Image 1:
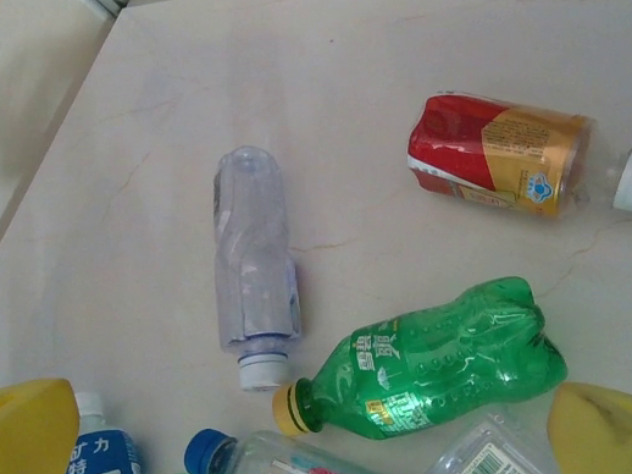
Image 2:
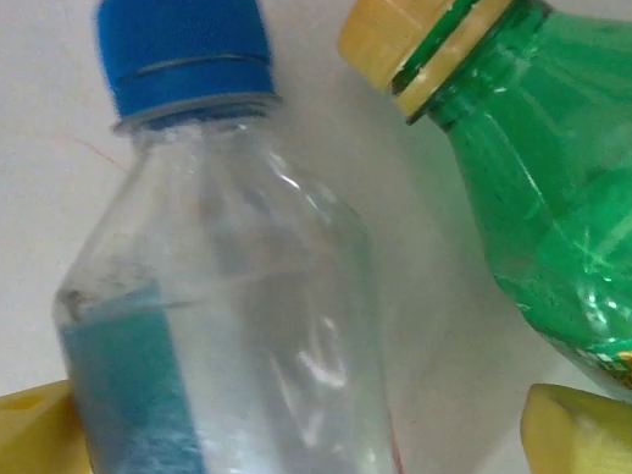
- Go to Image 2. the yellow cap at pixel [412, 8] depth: 7.5 cm.
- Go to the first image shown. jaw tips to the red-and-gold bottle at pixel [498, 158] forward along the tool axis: 18.6 cm.
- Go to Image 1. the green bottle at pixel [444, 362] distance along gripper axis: 11.2 cm.
